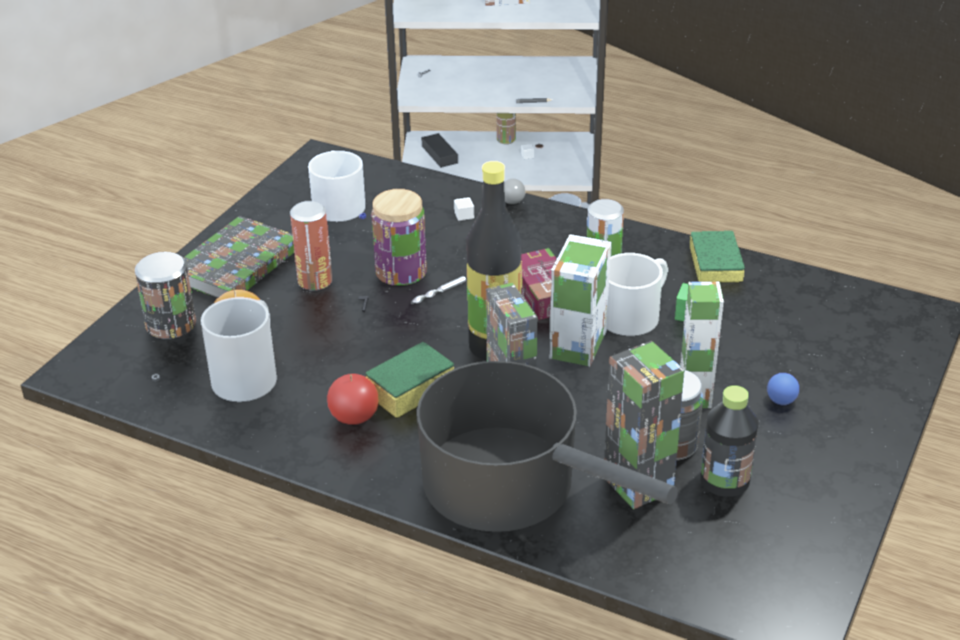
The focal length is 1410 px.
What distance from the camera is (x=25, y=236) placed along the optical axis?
3.976 meters

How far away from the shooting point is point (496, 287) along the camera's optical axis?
1886 millimetres

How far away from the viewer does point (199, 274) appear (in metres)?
2.178

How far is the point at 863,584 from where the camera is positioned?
66.40 inches

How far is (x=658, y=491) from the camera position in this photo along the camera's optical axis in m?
1.618

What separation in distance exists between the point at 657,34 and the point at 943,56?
42.02 inches

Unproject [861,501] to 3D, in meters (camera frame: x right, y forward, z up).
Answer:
(0.485, 1.798, -0.231)

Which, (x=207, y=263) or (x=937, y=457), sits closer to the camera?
(x=207, y=263)

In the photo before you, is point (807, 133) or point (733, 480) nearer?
point (733, 480)

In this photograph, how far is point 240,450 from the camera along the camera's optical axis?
188.9cm

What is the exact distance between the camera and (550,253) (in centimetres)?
218.2

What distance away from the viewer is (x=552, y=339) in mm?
2015

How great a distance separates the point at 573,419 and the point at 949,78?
2607mm

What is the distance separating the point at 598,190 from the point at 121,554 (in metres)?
1.522

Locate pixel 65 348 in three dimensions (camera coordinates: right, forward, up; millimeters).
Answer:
(-607, 2071, -42)

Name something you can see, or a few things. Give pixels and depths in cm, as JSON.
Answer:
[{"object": "box", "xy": [579, 300], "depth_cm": 195.8}, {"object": "book", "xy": [237, 257], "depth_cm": 221.3}]

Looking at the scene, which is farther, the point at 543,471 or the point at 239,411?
the point at 239,411

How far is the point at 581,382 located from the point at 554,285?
14.6cm
